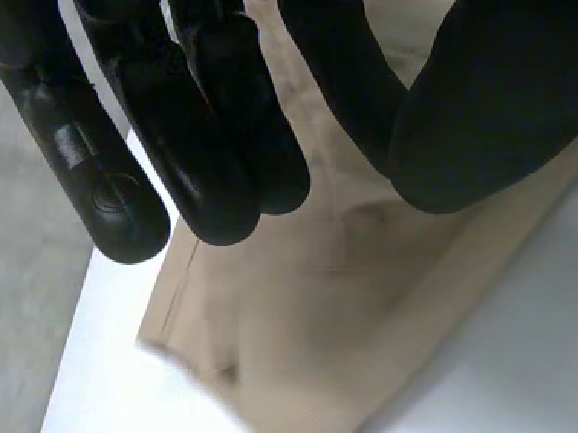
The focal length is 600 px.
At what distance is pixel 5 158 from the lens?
19.31 inches

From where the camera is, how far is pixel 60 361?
48.0 cm

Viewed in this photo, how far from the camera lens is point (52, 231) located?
501 millimetres

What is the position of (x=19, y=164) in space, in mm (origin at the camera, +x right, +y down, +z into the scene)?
(-222, -43, 496)

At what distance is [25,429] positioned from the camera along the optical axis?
0.455 metres

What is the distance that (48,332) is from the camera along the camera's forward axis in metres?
0.481

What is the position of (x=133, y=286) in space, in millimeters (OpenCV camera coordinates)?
(-115, 52, 443)

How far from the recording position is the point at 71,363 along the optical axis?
46.6 cm

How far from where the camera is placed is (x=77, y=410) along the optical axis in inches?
16.98

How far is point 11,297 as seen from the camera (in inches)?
18.54

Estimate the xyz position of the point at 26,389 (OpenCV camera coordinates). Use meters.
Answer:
(-0.206, 0.136, 0.462)

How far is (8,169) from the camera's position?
1.609 ft
